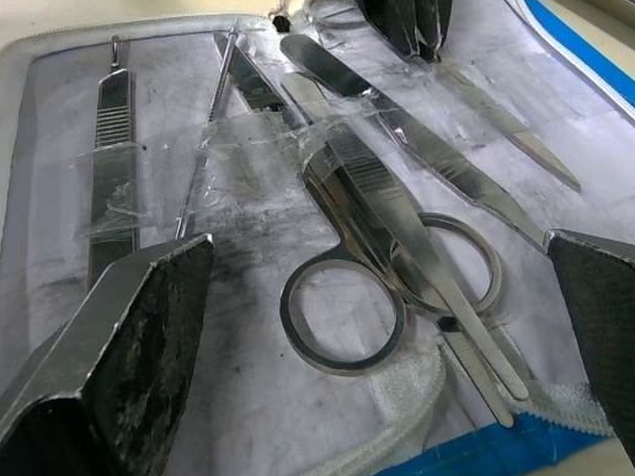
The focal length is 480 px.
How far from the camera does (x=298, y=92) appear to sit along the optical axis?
13.8 cm

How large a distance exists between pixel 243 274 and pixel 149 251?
2.0cm

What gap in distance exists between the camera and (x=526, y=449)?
7.7cm

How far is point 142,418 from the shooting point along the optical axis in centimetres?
6.8

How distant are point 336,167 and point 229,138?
0.099 feet

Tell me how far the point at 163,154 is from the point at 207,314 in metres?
0.05

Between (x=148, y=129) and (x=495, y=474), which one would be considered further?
(x=148, y=129)

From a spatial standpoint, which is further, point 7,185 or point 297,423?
point 7,185

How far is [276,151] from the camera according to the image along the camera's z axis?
122 millimetres

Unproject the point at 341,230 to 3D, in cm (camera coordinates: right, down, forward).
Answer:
(0.5, -0.2, 10.6)

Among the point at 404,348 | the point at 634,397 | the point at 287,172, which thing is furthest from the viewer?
the point at 287,172

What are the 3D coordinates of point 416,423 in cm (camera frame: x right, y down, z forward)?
(1.6, 3.1, 8.0)

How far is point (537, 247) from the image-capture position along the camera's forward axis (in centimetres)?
10.1

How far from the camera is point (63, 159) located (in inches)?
4.95

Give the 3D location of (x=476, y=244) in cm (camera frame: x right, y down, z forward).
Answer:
(3.4, 0.1, 10.3)

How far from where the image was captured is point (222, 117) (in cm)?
13.2

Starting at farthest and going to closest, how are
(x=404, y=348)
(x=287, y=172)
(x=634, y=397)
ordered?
(x=287, y=172), (x=404, y=348), (x=634, y=397)

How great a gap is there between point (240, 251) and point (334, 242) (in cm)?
2.0

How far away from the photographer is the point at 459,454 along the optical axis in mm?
77

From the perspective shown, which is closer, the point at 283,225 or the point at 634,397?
the point at 634,397

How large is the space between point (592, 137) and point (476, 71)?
41 millimetres

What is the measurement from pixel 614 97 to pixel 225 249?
0.366 feet

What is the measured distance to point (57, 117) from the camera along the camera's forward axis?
0.14 metres
